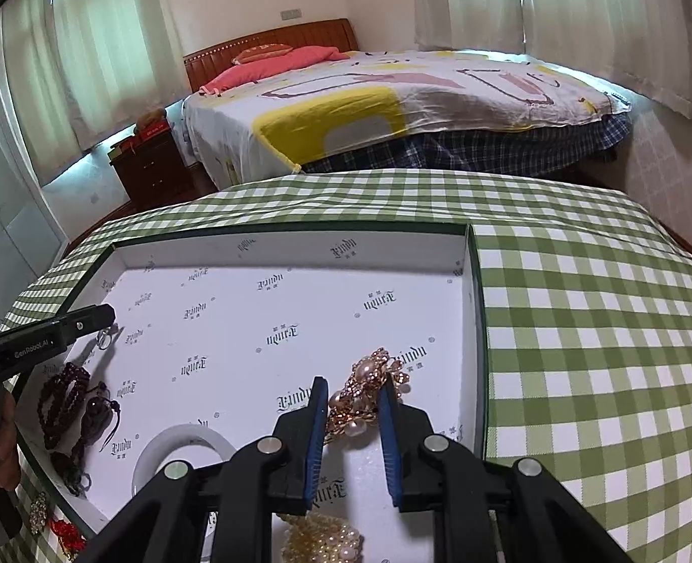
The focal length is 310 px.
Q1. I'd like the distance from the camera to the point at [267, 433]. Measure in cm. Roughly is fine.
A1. 13

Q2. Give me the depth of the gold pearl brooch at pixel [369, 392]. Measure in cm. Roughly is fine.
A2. 12

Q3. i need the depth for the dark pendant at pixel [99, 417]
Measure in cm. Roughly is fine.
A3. 14

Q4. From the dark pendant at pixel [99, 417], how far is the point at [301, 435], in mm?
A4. 163

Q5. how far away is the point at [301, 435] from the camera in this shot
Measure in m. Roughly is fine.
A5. 0.08

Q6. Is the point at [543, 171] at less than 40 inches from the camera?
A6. yes

